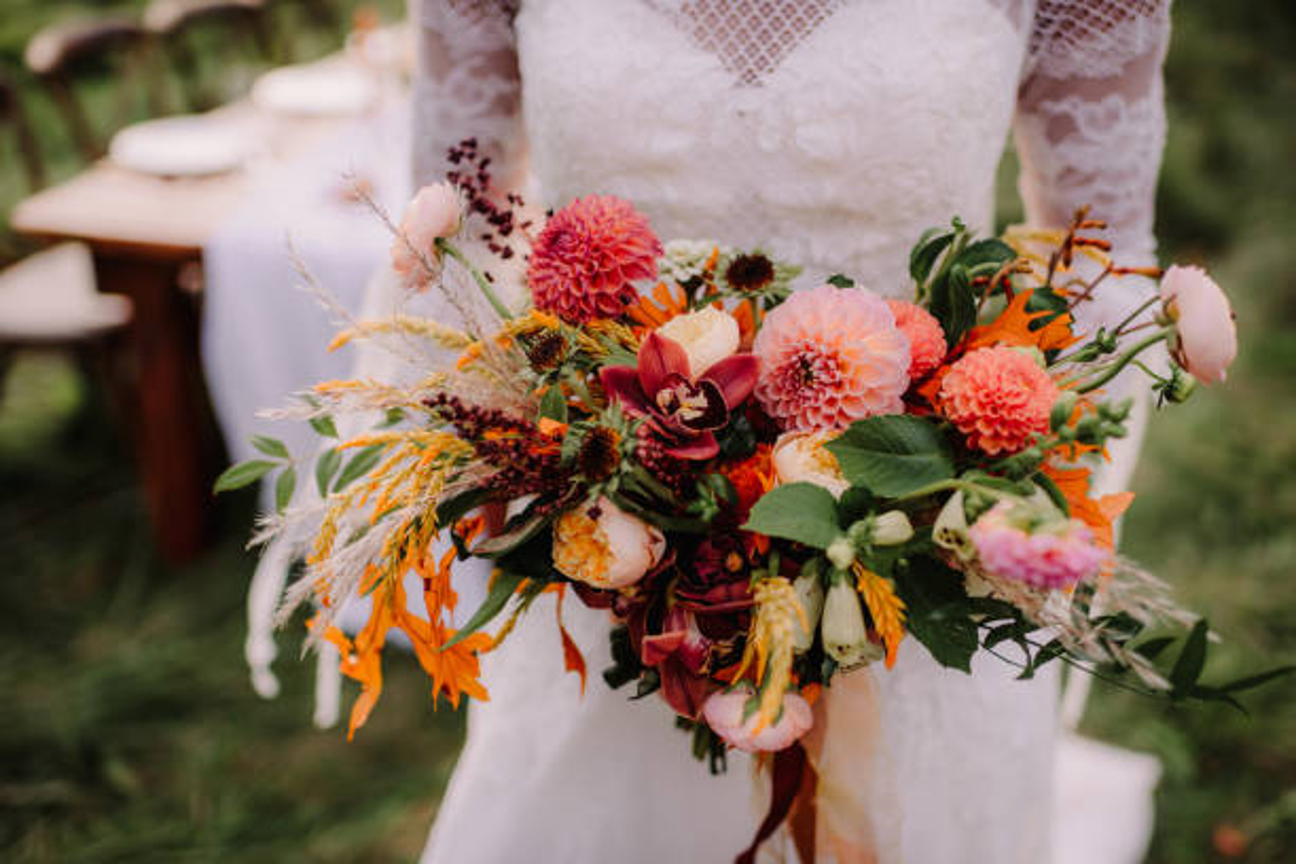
The table leg located at [166, 401] to the wooden table located at [164, 318], how far? Measure in cm. Answer in a sentence. -> Taking depth into account, the table leg located at [166, 401] and the wooden table located at [164, 318] are 17 centimeters apart.
How long is the white plate located at [183, 147] at its longest point? Measure in cm. Answer in a sentence. -> Physically, the white plate located at [183, 147] is about 28 centimeters in length.
Looking at this photo, what's the depth of the wooden table? Measure in cm. Answer in a sentence. -> Looking through the camera, the wooden table is about 286 centimeters away.
